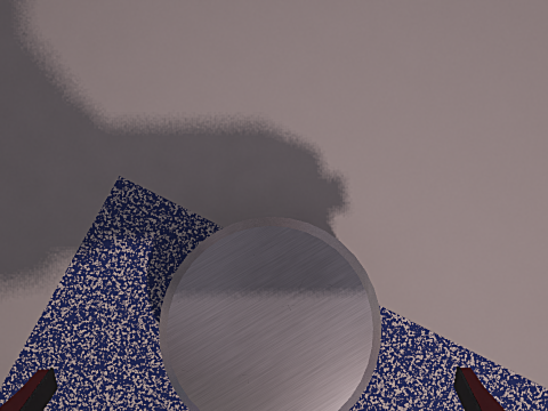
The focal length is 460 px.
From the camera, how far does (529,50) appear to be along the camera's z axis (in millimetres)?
220

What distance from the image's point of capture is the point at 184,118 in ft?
0.72

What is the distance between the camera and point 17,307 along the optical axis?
21.1 cm

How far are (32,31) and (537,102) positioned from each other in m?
0.25

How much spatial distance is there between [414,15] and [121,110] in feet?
0.49

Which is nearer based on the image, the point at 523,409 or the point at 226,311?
the point at 226,311

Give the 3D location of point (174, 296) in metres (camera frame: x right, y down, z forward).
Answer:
(-0.037, 0.034, 0.175)

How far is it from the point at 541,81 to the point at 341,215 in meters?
0.12

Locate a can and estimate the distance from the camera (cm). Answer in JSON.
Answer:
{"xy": [270, 321], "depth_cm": 17.3}

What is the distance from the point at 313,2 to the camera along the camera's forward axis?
8.92 inches

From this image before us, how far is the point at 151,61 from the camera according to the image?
0.738 ft

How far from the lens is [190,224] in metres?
0.21

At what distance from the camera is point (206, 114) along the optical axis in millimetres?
221

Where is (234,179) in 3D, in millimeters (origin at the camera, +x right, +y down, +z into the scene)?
(-18, -12, 216)

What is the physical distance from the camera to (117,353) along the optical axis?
0.680 feet

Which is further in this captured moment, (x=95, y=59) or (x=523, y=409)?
(x=95, y=59)

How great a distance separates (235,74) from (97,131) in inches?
2.77

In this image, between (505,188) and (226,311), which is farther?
(505,188)
